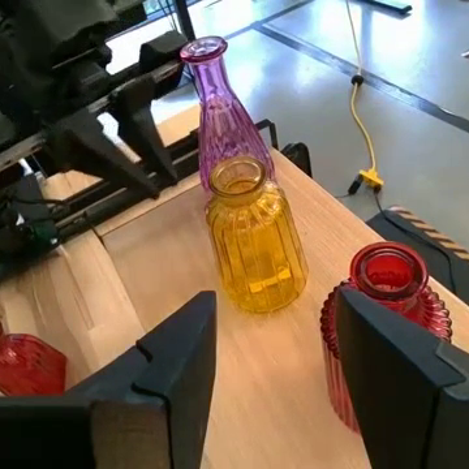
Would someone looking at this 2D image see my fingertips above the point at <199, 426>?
Yes
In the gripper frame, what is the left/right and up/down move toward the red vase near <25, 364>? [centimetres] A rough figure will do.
Left 23 cm / down 22 cm
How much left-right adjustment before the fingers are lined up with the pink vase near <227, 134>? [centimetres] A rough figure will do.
Left 2 cm
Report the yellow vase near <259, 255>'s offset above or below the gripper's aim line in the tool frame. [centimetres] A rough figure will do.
Down 5 cm
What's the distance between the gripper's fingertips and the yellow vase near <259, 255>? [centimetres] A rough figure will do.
17 cm
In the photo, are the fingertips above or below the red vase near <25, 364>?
Above
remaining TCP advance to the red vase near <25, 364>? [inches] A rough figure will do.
10 in
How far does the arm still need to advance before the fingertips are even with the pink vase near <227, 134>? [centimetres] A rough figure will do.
25 cm
